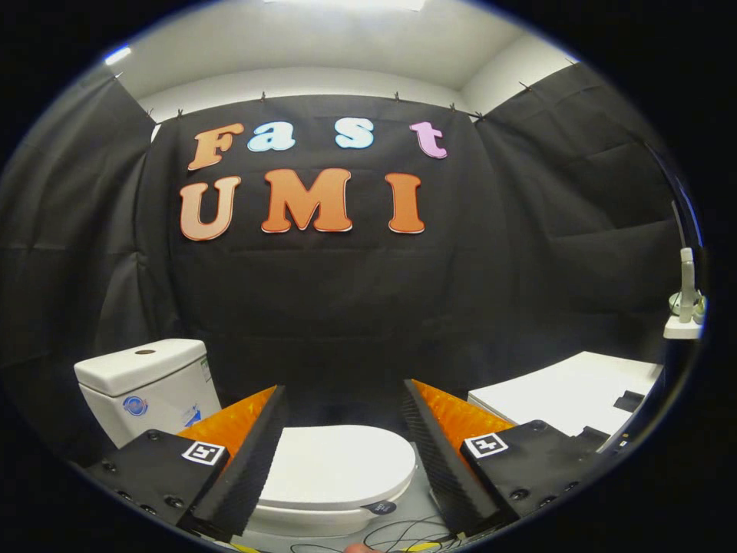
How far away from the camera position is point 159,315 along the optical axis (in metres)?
0.943

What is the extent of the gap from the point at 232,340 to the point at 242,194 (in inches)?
30.70

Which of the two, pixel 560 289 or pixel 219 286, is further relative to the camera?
pixel 560 289

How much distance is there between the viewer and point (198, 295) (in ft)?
3.169

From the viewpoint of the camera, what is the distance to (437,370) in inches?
45.12

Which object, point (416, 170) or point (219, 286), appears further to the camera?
point (416, 170)

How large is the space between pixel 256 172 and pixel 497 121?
1.562 metres

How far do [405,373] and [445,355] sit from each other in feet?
0.739

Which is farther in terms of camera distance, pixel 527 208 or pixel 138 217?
pixel 527 208

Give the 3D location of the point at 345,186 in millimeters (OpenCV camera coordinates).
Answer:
(-102, -490, 1117)

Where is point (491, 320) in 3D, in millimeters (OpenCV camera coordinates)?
(659, 258, 1208)

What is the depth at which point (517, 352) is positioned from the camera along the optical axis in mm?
1205

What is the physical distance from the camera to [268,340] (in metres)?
1.007

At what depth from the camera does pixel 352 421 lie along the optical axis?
3.468ft

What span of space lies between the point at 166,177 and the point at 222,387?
132.1 centimetres

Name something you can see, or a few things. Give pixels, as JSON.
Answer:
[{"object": "white flat tabletop", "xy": [566, 399]}, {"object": "small dark round tag", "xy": [381, 508]}, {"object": "small white shelf", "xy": [682, 329]}]

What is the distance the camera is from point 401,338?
1122 millimetres

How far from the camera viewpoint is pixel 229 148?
1.017m
